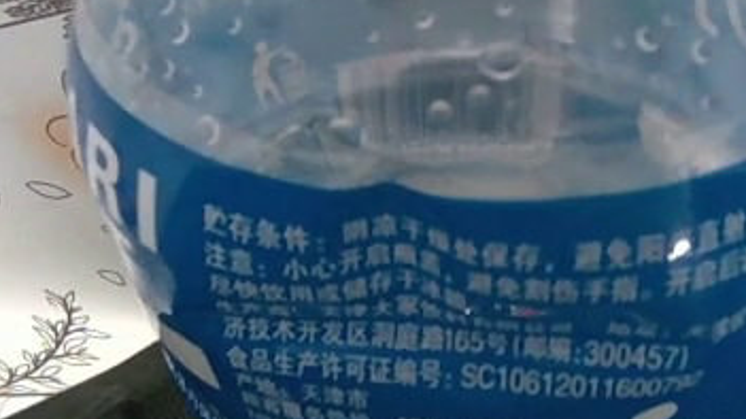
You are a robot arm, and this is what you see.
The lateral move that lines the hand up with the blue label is 0.6 cm left.
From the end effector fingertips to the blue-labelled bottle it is 8.7 cm.
